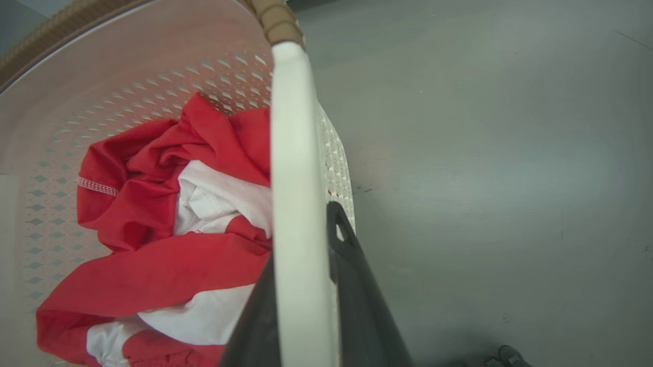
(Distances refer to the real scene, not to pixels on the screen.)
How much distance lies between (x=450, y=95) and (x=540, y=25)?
5.05 inches

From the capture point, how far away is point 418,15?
30.7 centimetres

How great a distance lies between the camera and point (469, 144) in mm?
295

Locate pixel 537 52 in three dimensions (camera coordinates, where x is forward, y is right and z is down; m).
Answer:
(0.279, 0.244, -0.174)

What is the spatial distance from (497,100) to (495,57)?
5.0 cm

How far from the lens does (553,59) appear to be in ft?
0.906

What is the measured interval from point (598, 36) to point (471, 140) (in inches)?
6.88

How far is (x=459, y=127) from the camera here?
297 millimetres

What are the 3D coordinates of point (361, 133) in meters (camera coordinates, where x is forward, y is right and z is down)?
(0.326, 0.045, -0.090)

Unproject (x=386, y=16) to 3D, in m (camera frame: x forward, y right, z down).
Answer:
(0.316, 0.076, -0.238)

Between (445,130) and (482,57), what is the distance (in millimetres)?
95

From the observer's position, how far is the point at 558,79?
10.92 inches

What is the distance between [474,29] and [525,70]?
0.251 feet

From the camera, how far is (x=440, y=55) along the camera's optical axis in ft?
0.988

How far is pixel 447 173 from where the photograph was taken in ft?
0.989

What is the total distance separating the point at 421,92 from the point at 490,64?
0.271 ft

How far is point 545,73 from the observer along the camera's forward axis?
27.9 centimetres

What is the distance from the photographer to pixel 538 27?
0.279m
